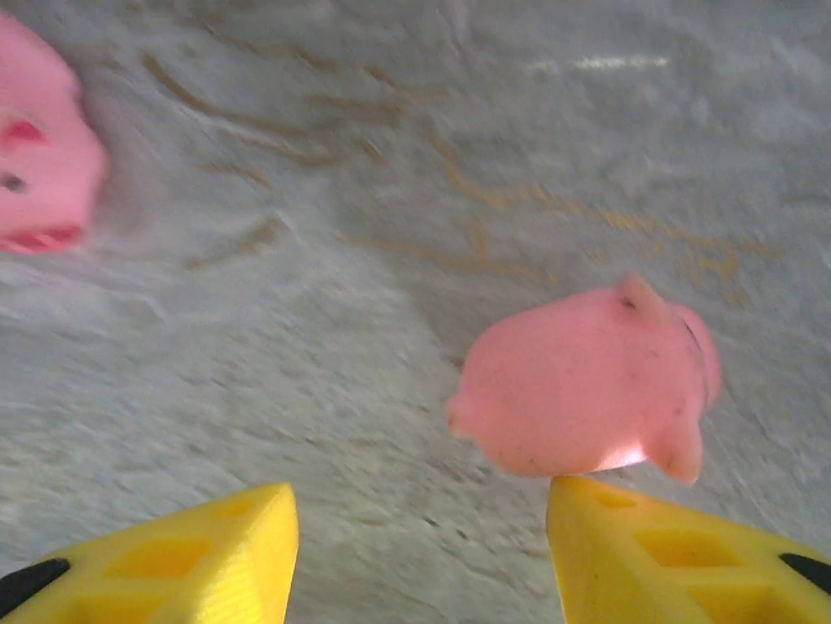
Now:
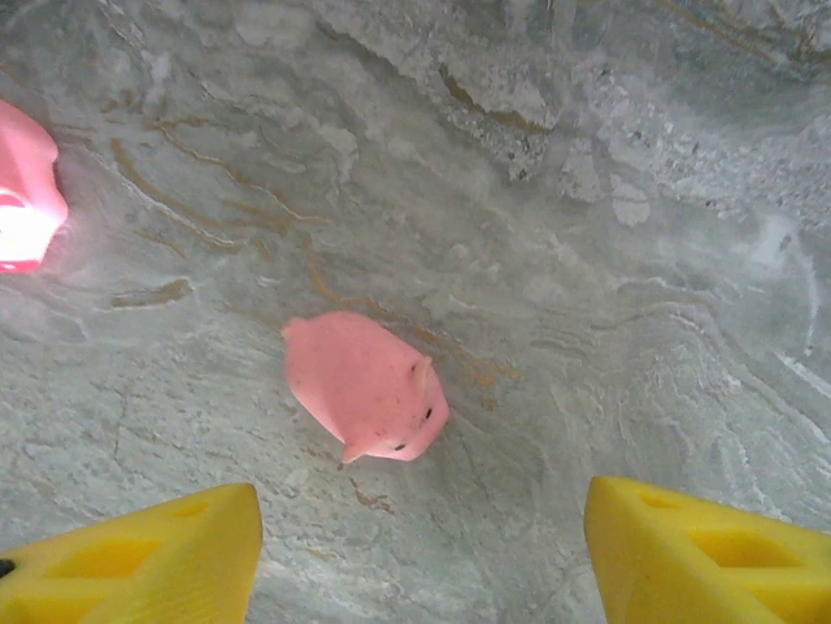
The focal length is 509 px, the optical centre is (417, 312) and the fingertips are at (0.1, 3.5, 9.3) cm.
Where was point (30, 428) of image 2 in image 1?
[117, 452]
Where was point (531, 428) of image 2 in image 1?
[806, 320]
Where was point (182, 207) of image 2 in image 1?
[251, 120]
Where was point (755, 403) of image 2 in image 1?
out of view
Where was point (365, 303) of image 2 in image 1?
[528, 194]
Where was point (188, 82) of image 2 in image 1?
out of view
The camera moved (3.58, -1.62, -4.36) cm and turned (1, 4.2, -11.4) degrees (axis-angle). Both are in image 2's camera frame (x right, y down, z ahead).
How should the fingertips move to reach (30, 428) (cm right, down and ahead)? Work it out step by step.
In image 1: (117, 452)
Lens distortion: small
Without the rotation = (117, 452) rotated by (-1, -4.2, 11.4) degrees = (39, 399)
Disparity in y = 399 - 428 = -29 px
Pixels from centre = 399 - 312 = 87 px
Depth = (focal length · move down - pixels from centre · move ahead) / disparity = (509 · (-1.62) - 87 · (-4.36)) / (-29) = (-824.58 - (-379.32)) / (-29) = -445.26 / (-29) = 15.4 cm
Right of the camera ≈ -11.9 cm
Down from the camera ≈ 3.6 cm
From the fingertips = (right, down, depth) - fingertips = (-11.9, 3.6, 15.4) - (0.1, 3.5, 9.3) = (-12.0, 0.1, 6.1) cm
Between the fingers? no
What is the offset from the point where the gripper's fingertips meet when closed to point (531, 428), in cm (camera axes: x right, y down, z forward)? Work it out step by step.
In image 1: (806, 320)
Lens distortion: small
Without the rotation = (806, 320) rotated by (-1, -4.2, 11.4) degrees = (741, 398)
Disparity in x = 741 - 531 = 210 px
Pixels from centre = 741 - 417 = 324 px
Depth = (focal length · move right - pixels from centre · move ahead) / disparity = (509 · 3.58 - 324 · (-4.36)) / 210 = (1822.22 - (-1412.64)) / 210 = 3234.86 / 210 = 15.4 cm
Right of the camera = (x - centre x) · depth / focal length = (531 - 417) · 15.4 / 509 = 3.4 cm
Down from the camera = (y - centre y) · depth / focal length = (428 - 312) · 15.4 / 509 = 3.5 cm
From the fingertips = (right, down, depth) - fingertips = (3.4, 3.5, 15.4) - (0.1, 3.5, 9.3) = (3.3, 0.0, 6.1) cm
Between the fingers? no
